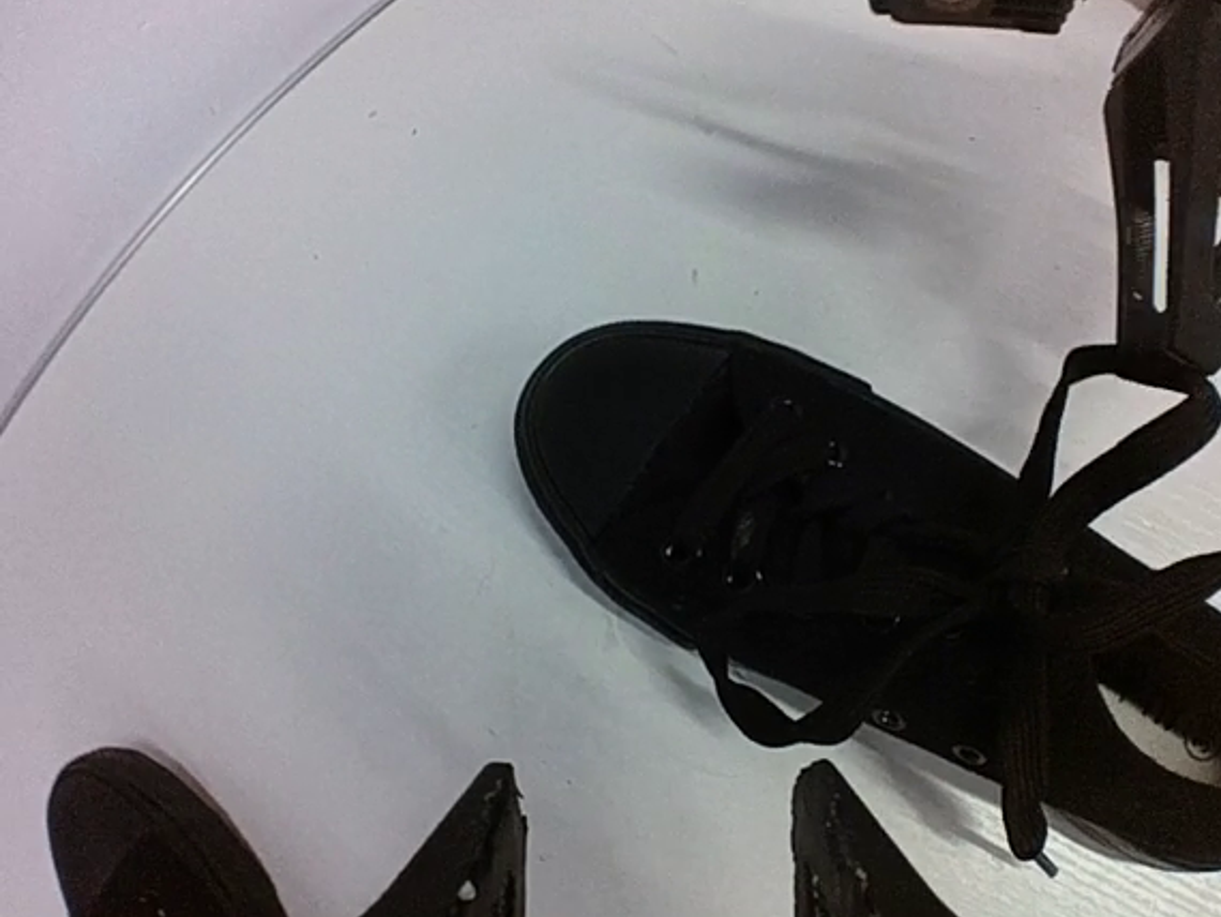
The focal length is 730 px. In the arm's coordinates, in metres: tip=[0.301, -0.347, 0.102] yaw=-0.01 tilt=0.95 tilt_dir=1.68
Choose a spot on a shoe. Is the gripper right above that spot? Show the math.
Shoe: at (759, 506)
Spot straight below the gripper: (729, 786)
Gap right in the picture ≈ 0.012 m
Gap up in the picture ≈ 0.064 m
Picture right, in the arm's axes = (cos(yaw), sin(yaw)) = (cos(-0.01), sin(-0.01)) = (1.000, -0.010)
Picture up, in the arm's axes = (-sin(yaw), cos(yaw)) = (0.010, 1.000)
Move = gap right * picture right + gap up * picture up = 0.012 * (1.000, -0.010) + 0.064 * (0.010, 1.000) = (0.013, 0.064) m
New position = tip + move = (0.301, -0.347) + (0.013, 0.064) = (0.314, -0.283) m
Distance to move = sqrt(0.013^2 + 0.064^2) = 0.065 m
Lined up (within 0.02 m)? 0.065 >= 0.02, so no
